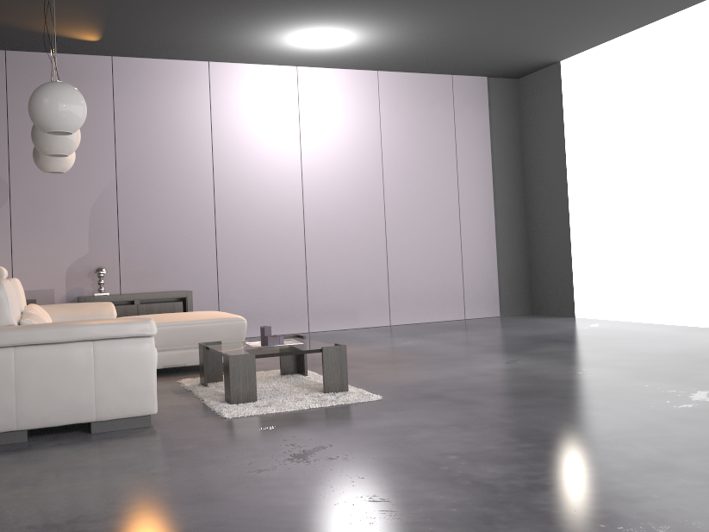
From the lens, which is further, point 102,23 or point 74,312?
point 102,23

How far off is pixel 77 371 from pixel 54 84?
5.24ft

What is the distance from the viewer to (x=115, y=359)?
373cm

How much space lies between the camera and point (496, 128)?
31.3 feet

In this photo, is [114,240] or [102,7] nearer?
[102,7]

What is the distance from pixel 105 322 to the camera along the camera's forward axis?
12.3 feet

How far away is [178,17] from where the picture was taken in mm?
6680

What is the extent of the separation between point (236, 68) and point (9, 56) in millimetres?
2271

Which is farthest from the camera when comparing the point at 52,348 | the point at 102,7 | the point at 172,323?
the point at 102,7

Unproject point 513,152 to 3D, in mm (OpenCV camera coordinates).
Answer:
(2012, -1444, 9625)

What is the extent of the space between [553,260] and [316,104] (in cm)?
339

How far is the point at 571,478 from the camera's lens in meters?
2.61

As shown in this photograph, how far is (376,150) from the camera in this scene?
8.89 metres

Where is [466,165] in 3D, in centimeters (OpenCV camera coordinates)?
(138, -124, 934)

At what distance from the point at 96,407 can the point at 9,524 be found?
129 centimetres

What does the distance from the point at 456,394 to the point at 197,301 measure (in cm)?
441

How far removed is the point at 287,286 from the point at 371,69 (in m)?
2.72

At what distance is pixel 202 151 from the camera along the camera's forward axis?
8130mm

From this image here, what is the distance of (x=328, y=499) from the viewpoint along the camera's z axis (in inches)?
99.2

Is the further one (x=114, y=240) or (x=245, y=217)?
(x=245, y=217)

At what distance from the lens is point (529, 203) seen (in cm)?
960

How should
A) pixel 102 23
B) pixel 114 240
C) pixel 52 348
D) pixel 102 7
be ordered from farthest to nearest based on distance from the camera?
pixel 114 240 > pixel 102 23 > pixel 102 7 > pixel 52 348

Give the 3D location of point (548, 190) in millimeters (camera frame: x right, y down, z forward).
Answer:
(2353, -921, 9222)
